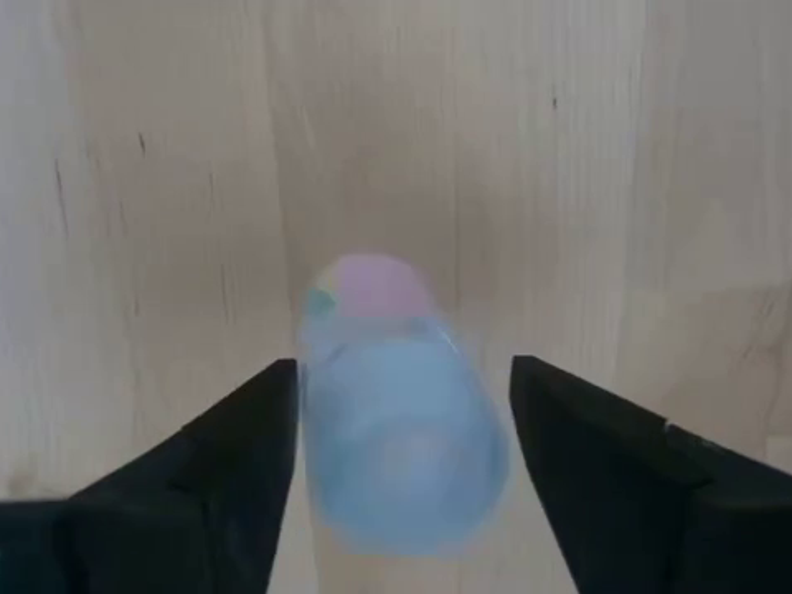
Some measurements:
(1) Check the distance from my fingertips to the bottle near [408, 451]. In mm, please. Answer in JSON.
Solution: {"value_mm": 17}
